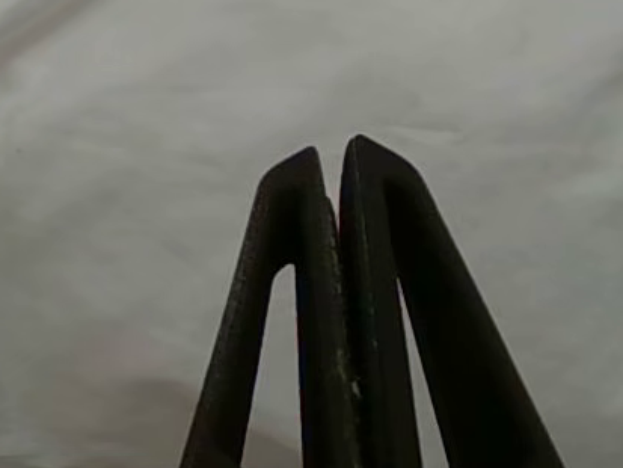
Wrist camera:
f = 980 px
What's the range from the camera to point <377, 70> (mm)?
The depth of point <377, 70> is 283 millimetres.

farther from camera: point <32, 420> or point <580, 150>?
Looking at point <32, 420> and point <580, 150>, the one further back is point <32, 420>.

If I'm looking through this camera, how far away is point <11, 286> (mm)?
Judging by eye, point <11, 286> is 316 millimetres from the camera.

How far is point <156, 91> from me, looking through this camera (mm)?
Point <156, 91> sits 286 millimetres from the camera.

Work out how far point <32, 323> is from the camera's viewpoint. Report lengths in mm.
Point <32, 323> has a depth from the camera of 326 millimetres.

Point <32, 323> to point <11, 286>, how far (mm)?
Point <11, 286> lies at a distance from point <32, 323> of about 17 millimetres.

